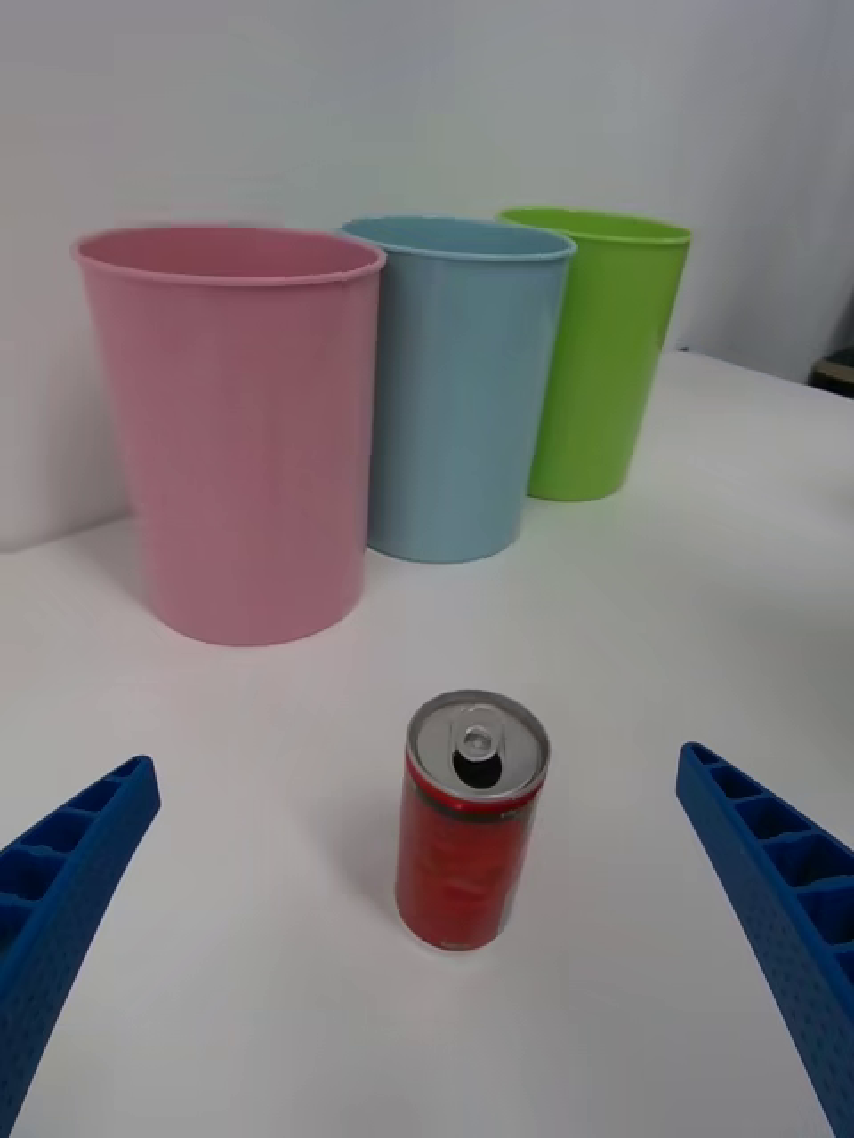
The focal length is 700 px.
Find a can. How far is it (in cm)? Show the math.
Position in the image: (467, 827)
Endpoints: (401, 815), (531, 826)
Size in the image = sqrt((531 - 401)**2 + (826 - 815)**2) = 130 px
True size ~ 4.8 cm
Distance = focal length * true size / size in the image = 700 * 4.8 / 130 = 25.8 cm
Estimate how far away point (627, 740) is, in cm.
39.4
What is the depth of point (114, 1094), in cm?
24.3
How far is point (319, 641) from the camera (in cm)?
45.3
